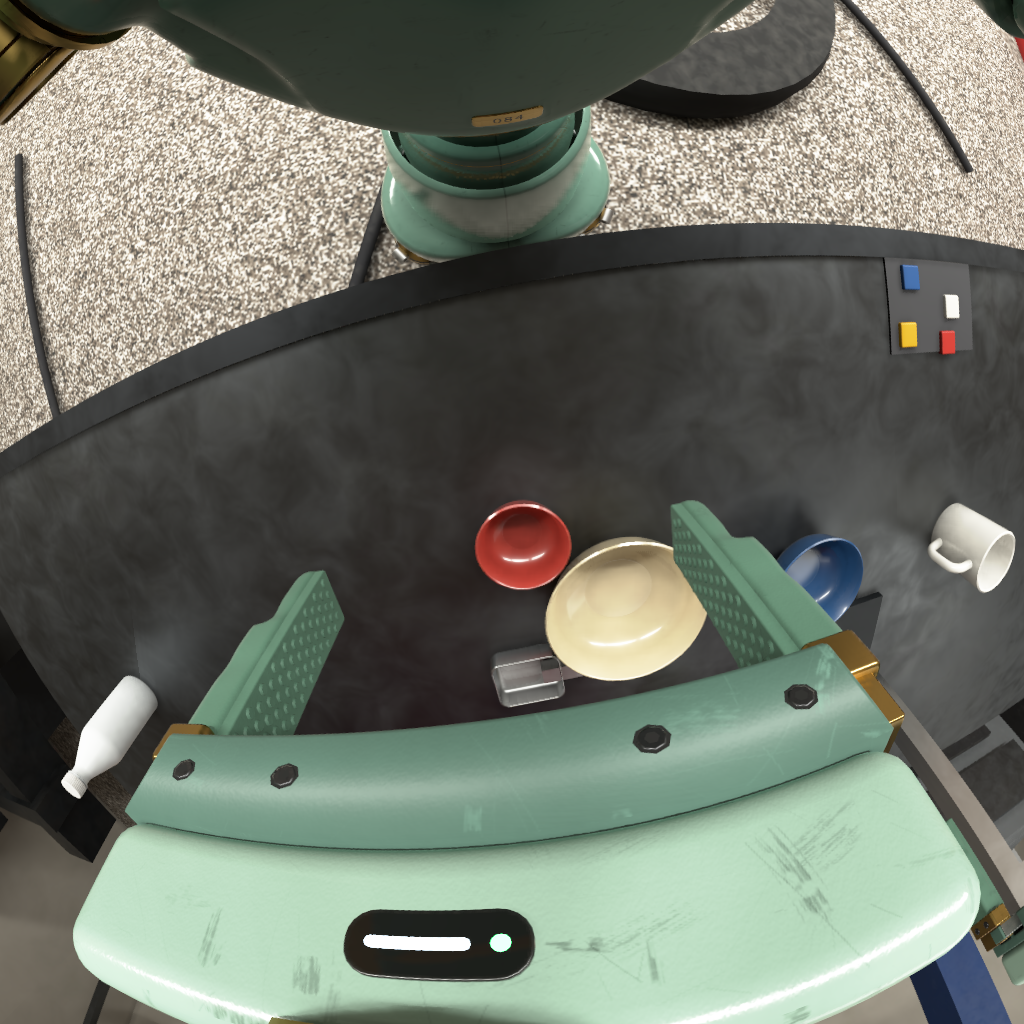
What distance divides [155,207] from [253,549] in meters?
1.322

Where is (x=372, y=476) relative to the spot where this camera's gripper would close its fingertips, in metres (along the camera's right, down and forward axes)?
(-0.119, -0.049, 0.270)

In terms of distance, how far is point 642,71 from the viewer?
0.901 ft

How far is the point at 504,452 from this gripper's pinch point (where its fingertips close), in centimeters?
27.3

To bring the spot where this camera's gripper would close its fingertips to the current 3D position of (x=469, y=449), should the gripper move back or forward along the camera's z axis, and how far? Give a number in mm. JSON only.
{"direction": "forward", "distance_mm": 262}

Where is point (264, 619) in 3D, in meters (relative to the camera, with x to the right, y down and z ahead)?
(-0.271, 0.118, 0.481)

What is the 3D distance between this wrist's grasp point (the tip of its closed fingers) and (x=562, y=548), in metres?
0.272

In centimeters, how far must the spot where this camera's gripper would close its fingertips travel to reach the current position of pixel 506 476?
27.7

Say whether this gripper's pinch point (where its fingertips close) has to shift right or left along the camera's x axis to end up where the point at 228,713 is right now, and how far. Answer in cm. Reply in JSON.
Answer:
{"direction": "left", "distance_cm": 5.9}

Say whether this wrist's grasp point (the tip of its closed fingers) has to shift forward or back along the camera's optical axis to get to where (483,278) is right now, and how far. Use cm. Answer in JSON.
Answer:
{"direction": "forward", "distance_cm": 20.3}

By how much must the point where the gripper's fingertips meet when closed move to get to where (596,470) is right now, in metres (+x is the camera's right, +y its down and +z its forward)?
(0.078, -0.053, 0.271)

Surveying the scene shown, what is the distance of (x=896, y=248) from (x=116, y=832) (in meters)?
4.517

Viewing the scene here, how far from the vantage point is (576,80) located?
266mm

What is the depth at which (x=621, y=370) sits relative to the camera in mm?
389

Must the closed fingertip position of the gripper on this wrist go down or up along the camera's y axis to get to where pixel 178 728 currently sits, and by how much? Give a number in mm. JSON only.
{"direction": "down", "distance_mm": 29}

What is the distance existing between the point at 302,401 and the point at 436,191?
1.390 feet

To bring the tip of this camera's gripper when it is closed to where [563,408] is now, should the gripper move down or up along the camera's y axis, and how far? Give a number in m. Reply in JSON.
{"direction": "up", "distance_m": 0.104}

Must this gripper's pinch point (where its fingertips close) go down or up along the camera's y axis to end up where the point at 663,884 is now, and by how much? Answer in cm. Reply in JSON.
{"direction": "down", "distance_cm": 1.8}

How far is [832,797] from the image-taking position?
3.8cm

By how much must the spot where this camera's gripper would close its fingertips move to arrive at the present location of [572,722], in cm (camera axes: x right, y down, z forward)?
(1.2, 1.0, -9.2)
